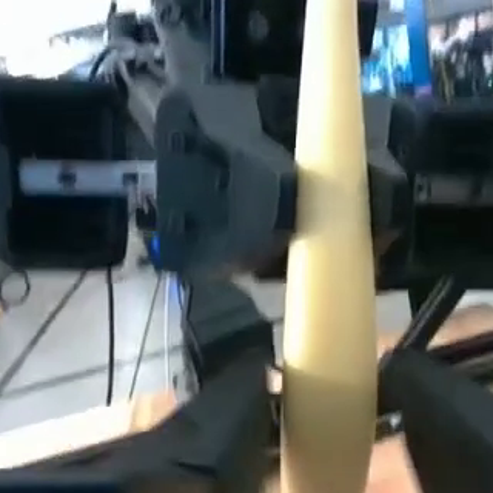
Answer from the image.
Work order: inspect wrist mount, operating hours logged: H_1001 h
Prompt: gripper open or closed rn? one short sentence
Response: It's closed around the cream tapered object.

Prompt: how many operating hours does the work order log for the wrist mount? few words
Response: H_1001 h

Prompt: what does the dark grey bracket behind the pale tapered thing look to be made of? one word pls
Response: Plastic

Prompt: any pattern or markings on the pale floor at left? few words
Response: straight darker lines across it

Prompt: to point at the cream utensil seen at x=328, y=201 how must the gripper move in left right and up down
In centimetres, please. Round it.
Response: 0cm to the left; 4cm up.

